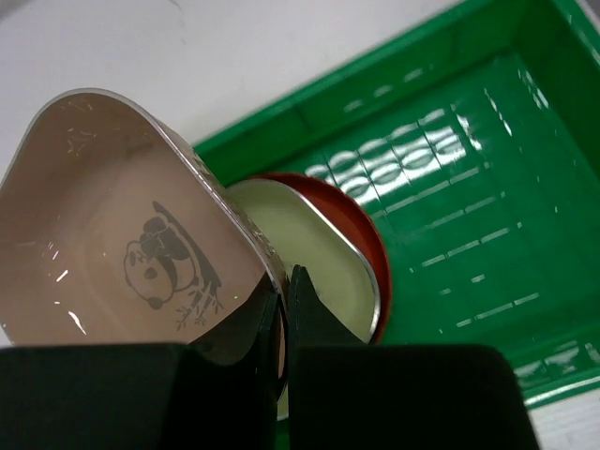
Nearer to camera: the spot at (224, 263), or the spot at (563, 434)?
A) the spot at (224, 263) B) the spot at (563, 434)

A

closest to cam between the light green plate located at (314, 249) and the spot at (186, 318)?
A) the spot at (186, 318) B) the light green plate located at (314, 249)

A

Compare the depth of the spot at (548, 294) and the spot at (425, 102). Which is farther?
A) the spot at (548, 294) B) the spot at (425, 102)

B

For the log: distance between the spot at (186, 318) and the light green plate located at (314, 249)?
A) 11.6 centimeters B) 25.4 centimeters

A

What's the distance from my viewpoint to the spot at (112, 79)?
A) 108.7 centimeters B) 55.1 centimeters C) 39.2 centimeters D) 77.4 centimeters

C

Between the spot at (548, 294) and the spot at (417, 159), what's the distance?
A) 13.5 centimeters B) 23.3 centimeters C) 7.8 centimeters D) 4.6 centimeters

A

At what distance from the camera does the spot at (417, 159) appear?
A) 29.5 centimeters B) 20.4 centimeters C) 14.2 centimeters D) 42.6 centimeters

A

Roughly how far is the spot at (425, 102) from the spot at (563, 434) in the actual scene?
A) 50.3 centimeters B) 70.4 centimeters C) 35.9 centimeters D) 25.7 centimeters

D

